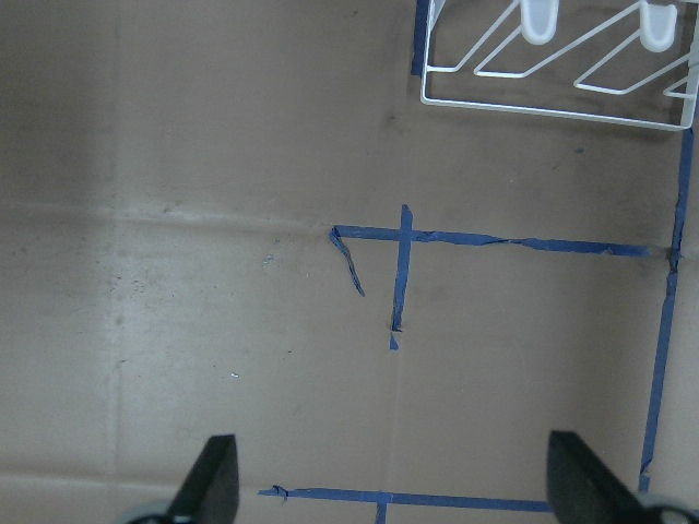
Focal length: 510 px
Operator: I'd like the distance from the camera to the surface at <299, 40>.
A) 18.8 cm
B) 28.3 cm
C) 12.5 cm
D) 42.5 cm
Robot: D)
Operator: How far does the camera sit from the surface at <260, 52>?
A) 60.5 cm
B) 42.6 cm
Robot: B)
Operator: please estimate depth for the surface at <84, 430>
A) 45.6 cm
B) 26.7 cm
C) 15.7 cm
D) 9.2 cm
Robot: A)
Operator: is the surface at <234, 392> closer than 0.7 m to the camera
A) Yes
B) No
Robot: A)
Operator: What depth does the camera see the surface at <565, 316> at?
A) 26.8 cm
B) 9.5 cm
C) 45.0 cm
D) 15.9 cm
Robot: C)
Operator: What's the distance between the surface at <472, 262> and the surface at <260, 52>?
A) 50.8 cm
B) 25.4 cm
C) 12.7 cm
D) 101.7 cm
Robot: B)
